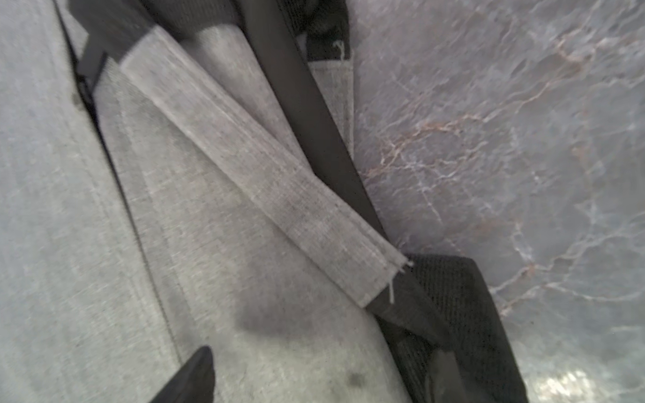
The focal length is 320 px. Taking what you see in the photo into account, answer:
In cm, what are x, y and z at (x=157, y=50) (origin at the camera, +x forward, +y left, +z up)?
(9.2, 5.0, 4.2)

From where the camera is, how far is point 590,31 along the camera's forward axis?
0.312 feet

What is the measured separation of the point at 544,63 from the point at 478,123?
0.025 metres

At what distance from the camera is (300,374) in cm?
10.3

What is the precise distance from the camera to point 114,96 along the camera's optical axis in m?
0.105

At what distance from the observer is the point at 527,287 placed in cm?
10.7

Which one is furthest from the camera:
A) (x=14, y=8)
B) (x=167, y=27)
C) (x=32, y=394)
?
(x=32, y=394)

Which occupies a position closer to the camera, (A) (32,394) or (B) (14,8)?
(B) (14,8)

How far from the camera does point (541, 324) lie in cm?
10.7

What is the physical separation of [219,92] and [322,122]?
33mm

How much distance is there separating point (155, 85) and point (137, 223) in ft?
0.148

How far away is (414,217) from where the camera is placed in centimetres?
11.6

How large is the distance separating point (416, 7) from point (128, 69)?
0.318 feet

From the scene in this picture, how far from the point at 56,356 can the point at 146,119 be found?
0.107 m

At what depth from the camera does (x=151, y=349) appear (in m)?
0.115

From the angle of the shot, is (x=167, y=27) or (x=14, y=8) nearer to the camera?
(x=167, y=27)

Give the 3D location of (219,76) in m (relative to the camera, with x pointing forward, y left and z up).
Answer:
(0.097, 0.032, 0.037)

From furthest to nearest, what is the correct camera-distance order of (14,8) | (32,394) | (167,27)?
1. (32,394)
2. (14,8)
3. (167,27)

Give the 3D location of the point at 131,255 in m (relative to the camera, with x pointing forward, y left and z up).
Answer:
(0.112, 0.069, -0.018)

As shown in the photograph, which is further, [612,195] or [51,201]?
[51,201]

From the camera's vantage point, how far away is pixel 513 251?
10.7cm

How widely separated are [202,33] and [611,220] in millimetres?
136

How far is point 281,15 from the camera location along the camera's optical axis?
0.334ft
